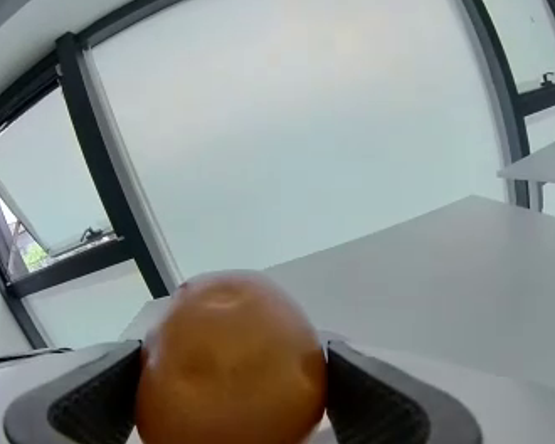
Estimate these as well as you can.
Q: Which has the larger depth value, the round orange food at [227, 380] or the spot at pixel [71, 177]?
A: Probably the spot at pixel [71, 177].
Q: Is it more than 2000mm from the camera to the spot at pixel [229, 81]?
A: No
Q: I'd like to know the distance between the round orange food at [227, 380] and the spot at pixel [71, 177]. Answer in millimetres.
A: Roughly 1264mm.
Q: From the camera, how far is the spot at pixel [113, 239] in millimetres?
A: Roughly 831mm from the viewpoint.
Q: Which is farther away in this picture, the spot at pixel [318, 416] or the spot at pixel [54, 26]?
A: The spot at pixel [54, 26], I'd say.
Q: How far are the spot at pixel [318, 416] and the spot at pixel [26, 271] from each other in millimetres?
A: Roughly 1656mm.
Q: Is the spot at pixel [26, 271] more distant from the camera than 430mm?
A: Yes
